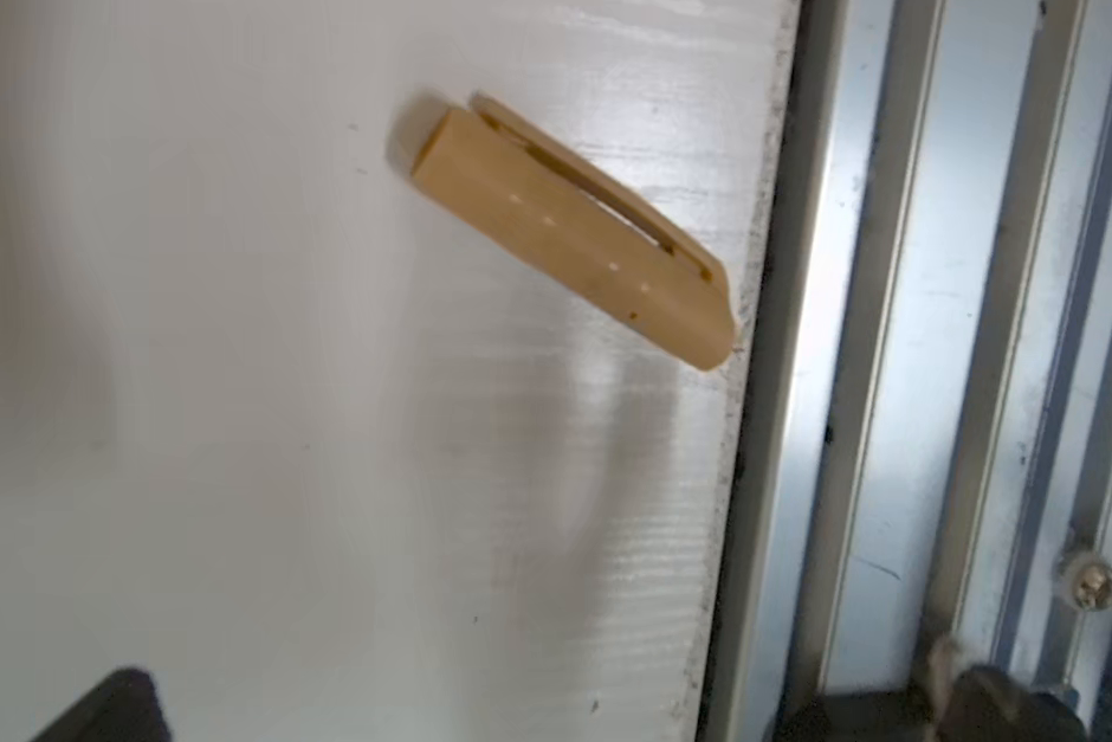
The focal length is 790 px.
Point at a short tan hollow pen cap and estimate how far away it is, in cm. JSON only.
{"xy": [492, 169], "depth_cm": 11.7}
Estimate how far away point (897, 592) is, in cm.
16.1
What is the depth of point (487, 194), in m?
0.117
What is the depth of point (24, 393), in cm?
11.8
